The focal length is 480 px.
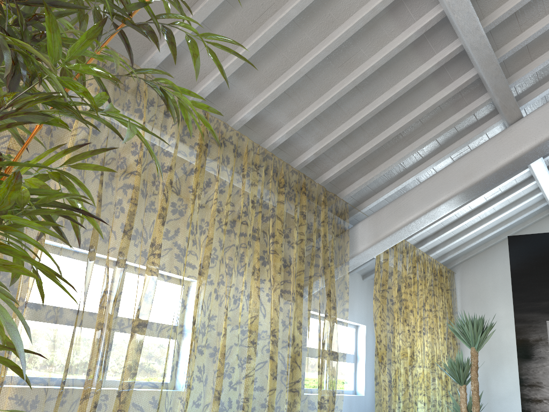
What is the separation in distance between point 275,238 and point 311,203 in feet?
9.05

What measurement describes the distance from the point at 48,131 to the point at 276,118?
550 cm

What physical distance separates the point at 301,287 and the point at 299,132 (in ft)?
29.5

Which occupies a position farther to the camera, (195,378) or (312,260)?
(312,260)

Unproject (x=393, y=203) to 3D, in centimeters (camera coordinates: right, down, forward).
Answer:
(120, -2, 478)

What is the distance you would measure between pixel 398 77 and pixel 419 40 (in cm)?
34

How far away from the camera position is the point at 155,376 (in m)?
7.28

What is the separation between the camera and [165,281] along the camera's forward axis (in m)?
7.95

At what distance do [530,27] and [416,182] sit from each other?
1899 mm

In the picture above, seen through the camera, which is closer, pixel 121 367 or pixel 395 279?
pixel 121 367

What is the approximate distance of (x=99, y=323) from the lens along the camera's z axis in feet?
36.2

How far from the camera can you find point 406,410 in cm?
1575

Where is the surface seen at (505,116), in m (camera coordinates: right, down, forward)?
(2.05, -0.80, 4.21)

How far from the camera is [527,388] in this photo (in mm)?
4973

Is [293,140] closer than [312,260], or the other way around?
[293,140]

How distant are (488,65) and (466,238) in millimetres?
3780

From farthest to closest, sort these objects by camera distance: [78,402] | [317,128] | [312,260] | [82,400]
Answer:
[312,260]
[82,400]
[78,402]
[317,128]

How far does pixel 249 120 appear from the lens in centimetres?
363

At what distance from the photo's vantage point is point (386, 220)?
4.76 m

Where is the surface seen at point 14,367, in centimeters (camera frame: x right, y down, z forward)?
(-61, 38, 112)

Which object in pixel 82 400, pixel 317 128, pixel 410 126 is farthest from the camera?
pixel 82 400

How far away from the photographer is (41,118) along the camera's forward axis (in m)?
1.02

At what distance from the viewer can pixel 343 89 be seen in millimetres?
3648
